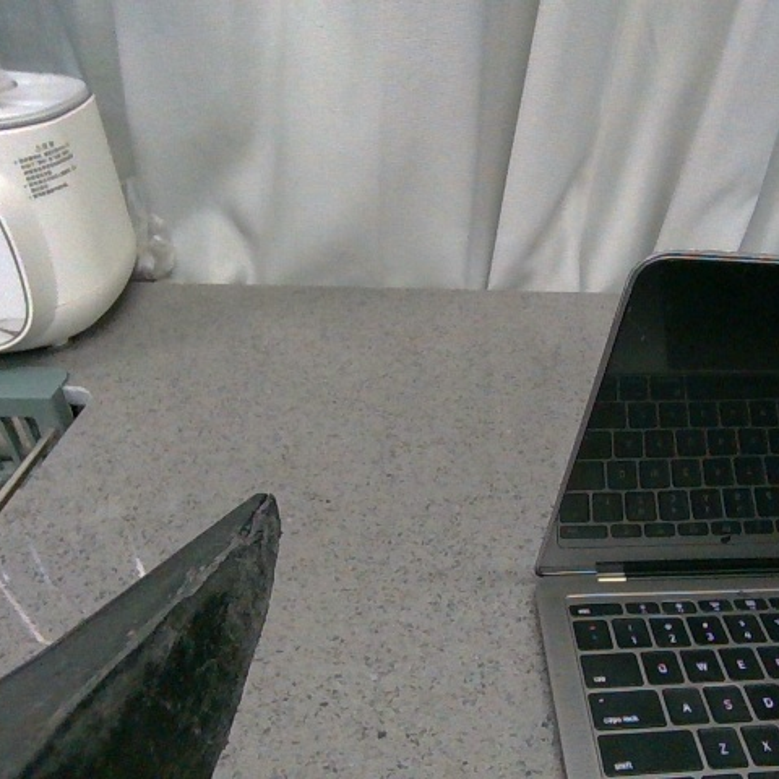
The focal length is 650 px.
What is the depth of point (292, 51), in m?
0.52
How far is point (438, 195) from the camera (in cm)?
59.5
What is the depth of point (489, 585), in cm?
34.8
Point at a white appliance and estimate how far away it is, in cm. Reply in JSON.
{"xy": [47, 226], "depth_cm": 45.6}
